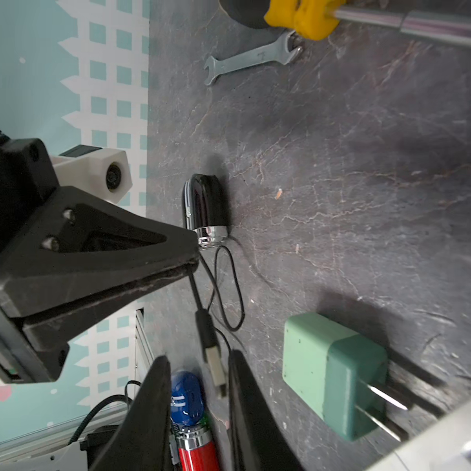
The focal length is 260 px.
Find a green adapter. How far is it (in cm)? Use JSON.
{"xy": [334, 367], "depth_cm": 12.7}
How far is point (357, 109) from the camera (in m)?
0.138
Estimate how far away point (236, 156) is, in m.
0.242
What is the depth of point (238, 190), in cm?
24.1
